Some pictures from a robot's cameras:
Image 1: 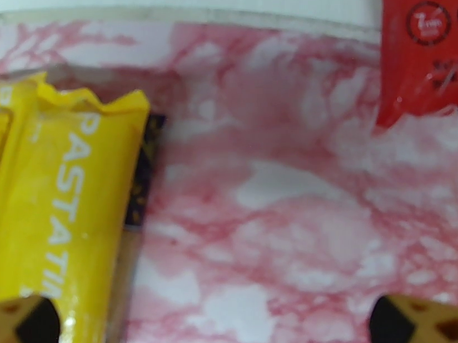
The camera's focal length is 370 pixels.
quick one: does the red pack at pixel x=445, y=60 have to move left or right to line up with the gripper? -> Left
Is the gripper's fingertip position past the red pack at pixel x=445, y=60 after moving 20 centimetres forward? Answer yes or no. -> Yes
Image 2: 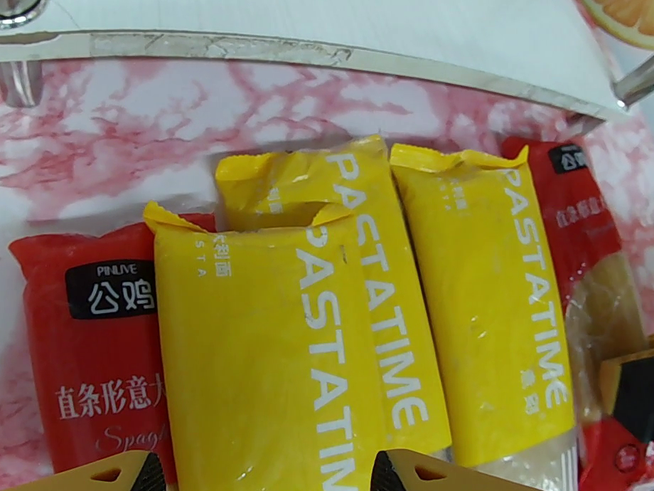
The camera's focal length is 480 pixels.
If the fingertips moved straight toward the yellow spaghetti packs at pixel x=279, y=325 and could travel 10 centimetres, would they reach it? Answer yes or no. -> Yes
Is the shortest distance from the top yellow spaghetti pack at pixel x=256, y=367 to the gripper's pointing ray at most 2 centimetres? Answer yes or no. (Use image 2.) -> No
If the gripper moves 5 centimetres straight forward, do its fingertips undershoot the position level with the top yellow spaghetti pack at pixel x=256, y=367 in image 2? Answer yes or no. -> Yes
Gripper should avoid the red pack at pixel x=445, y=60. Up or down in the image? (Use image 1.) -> Down
